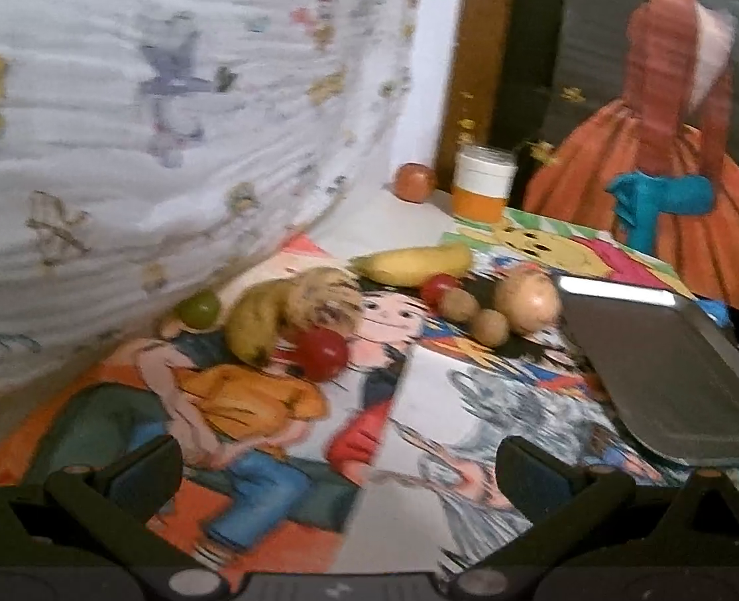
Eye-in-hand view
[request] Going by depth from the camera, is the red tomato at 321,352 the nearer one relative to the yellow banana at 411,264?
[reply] Yes
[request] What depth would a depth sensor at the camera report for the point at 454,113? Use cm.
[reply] 73.2 cm
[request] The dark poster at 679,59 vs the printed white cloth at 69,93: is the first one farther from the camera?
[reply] Yes
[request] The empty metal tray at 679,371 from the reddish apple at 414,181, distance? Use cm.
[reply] 46.3 cm
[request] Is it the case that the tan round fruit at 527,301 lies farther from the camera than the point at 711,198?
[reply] No
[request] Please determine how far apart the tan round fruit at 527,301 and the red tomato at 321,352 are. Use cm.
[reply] 17.6 cm
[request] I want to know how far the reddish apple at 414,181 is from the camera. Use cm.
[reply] 71.1 cm
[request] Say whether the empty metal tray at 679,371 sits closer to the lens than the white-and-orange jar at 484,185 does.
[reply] Yes
